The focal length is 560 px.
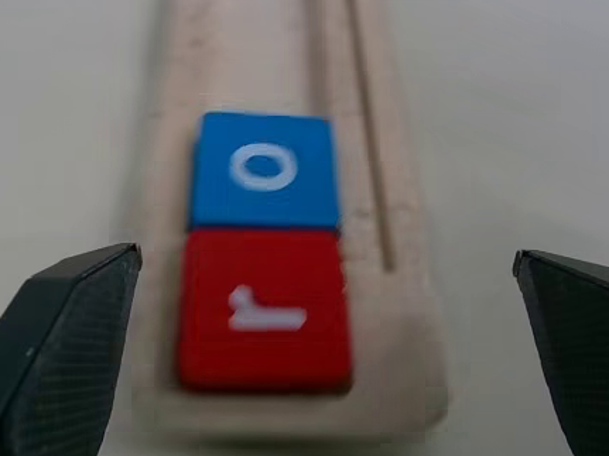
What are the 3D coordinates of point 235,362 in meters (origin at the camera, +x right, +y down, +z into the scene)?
(-0.012, 0.023, 0.096)

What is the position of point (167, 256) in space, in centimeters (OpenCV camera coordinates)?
(-3.0, 0.6, 11.9)

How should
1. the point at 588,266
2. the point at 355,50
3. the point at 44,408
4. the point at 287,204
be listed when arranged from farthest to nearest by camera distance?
the point at 355,50 → the point at 287,204 → the point at 588,266 → the point at 44,408

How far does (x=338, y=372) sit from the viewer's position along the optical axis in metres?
0.097

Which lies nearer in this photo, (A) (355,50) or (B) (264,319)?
(B) (264,319)

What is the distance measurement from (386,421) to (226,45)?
0.114 meters

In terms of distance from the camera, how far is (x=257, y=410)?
0.099 meters

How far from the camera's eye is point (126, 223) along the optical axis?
0.453ft

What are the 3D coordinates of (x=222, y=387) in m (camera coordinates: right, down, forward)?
(-0.014, 0.028, 0.097)

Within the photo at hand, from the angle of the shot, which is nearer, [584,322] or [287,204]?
[584,322]

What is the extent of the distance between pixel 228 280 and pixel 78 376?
0.125ft

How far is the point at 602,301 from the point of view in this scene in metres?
0.076

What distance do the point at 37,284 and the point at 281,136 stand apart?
0.223ft

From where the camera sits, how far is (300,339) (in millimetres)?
99

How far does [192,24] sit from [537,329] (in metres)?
0.126

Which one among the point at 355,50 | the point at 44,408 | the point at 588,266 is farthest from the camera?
the point at 355,50

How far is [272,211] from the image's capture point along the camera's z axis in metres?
0.114

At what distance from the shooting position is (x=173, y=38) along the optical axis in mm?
158

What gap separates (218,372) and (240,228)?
3.1 cm

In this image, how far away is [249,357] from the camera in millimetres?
97

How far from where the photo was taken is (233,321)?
10.0cm

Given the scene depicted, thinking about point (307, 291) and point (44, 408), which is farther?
point (307, 291)

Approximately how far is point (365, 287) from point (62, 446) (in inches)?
2.64
